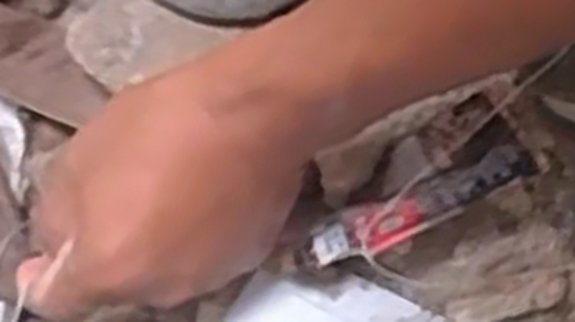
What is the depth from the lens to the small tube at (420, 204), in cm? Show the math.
Opposite edges: (305, 257), (535, 160)
Real span across the line of sight ≈ 9.4 cm
Span in the image = √((535 − 305)² + (257 − 160)²) = 250 px
Focal length ≈ 1220 px
Depth = focal length × real span ÷ span in the image = 1220 × 9.4 ÷ 250 = 45.9 cm
